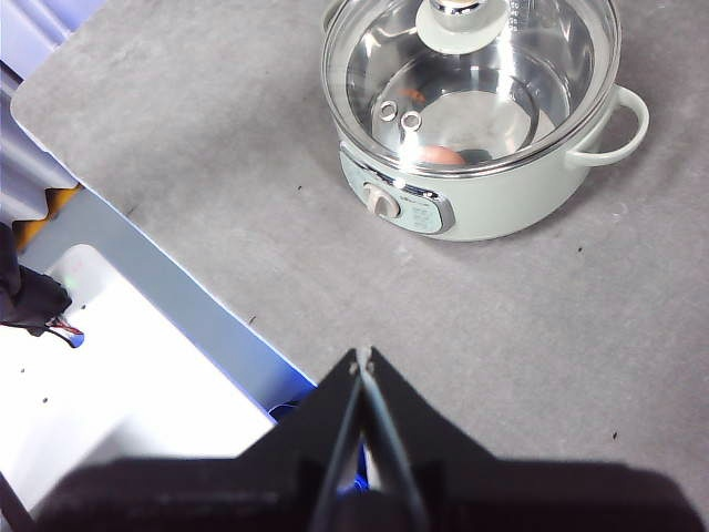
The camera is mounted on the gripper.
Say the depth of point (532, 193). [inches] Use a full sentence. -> From where the picture was taken, point (532, 193) is about 16.0 inches away.
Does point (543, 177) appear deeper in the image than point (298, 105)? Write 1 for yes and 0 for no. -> 0
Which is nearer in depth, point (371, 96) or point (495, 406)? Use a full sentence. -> For point (371, 96) versus point (495, 406), closer to the camera is point (495, 406).
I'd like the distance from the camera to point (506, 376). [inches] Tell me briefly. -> Point (506, 376) appears at a camera distance of 17.4 inches.
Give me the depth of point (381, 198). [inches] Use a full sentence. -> In this image, the depth of point (381, 198) is roughly 16.7 inches.
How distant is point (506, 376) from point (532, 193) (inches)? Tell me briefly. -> Point (532, 193) and point (506, 376) are 6.3 inches apart.
